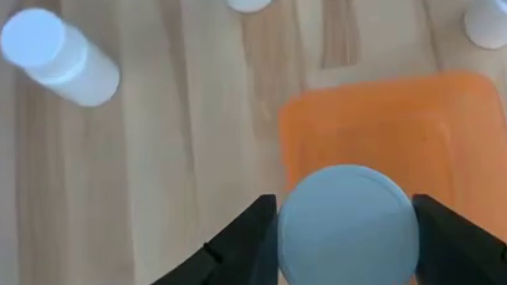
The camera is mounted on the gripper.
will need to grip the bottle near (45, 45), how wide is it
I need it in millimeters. About 40 mm
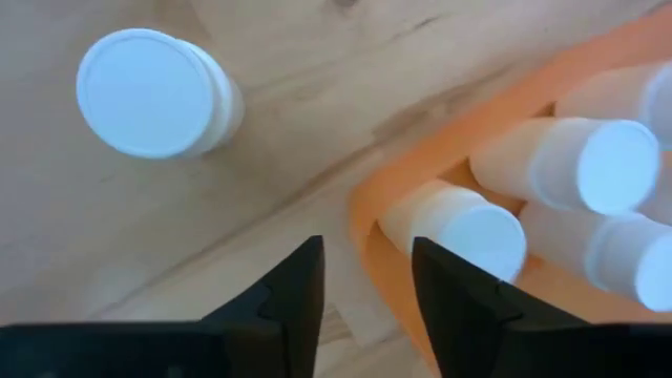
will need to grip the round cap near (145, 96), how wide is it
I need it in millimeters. About 36 mm
